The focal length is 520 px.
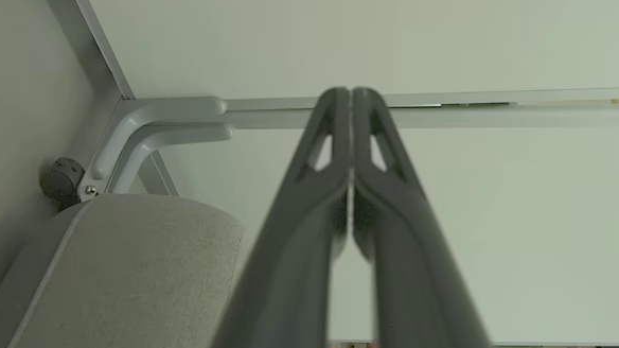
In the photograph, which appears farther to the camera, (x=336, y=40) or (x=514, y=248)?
(x=514, y=248)

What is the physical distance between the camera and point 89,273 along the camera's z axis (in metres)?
0.645

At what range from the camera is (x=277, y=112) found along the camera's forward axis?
913 mm

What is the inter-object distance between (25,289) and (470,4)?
0.673 m

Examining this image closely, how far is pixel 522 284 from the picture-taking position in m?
1.319

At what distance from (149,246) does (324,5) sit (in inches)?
15.59

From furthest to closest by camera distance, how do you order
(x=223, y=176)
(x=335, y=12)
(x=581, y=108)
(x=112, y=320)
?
(x=223, y=176) > (x=581, y=108) > (x=335, y=12) > (x=112, y=320)

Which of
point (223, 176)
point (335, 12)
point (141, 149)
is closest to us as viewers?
point (335, 12)

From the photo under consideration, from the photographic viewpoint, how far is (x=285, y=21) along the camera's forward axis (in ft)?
2.467

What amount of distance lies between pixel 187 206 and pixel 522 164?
615mm

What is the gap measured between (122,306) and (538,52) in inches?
26.05

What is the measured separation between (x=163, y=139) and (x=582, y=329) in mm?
1249

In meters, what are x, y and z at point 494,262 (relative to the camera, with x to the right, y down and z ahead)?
(0.432, 0.204, 1.244)

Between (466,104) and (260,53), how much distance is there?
0.361 m

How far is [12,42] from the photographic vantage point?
71.2cm

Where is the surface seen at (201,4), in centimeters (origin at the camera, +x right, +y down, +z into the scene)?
(-15.7, -24.6, 73.8)

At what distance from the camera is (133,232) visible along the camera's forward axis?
2.238 ft

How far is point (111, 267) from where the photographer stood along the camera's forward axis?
2.129 ft

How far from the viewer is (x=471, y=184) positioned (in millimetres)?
1028

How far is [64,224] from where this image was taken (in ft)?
2.330

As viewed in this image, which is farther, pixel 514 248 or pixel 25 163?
pixel 514 248

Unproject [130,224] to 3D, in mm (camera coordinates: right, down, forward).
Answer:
(-225, 62, 693)
